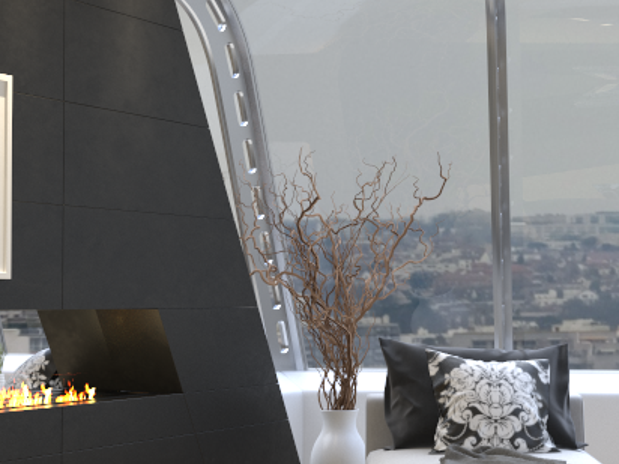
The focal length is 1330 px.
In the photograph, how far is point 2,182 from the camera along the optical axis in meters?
5.40

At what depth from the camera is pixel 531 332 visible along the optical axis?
8.40 metres

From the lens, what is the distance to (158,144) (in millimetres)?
6235

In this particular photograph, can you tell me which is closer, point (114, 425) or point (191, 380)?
point (114, 425)

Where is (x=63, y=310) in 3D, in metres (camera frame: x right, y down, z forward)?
(-1.11, 0.36, 6.23)

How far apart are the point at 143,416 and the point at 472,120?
309 cm

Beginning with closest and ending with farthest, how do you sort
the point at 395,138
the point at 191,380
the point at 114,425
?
the point at 114,425 → the point at 191,380 → the point at 395,138

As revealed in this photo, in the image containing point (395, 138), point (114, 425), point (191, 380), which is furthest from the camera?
point (395, 138)

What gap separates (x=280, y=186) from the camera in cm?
853

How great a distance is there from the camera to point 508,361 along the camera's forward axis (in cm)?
680

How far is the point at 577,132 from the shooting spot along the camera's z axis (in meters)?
8.02

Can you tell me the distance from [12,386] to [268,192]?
2925mm

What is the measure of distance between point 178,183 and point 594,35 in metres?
2.90

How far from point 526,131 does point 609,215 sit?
73 centimetres

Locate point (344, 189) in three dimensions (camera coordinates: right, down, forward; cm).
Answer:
(23, -26, 844)

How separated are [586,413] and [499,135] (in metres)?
1.76

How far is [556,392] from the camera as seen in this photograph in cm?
674

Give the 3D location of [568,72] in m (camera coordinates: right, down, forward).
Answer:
(1.56, -0.96, 7.94)

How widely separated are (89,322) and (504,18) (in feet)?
10.3

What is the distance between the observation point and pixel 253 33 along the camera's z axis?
8.30 metres

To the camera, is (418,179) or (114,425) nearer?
(114,425)

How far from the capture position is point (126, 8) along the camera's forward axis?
6078mm
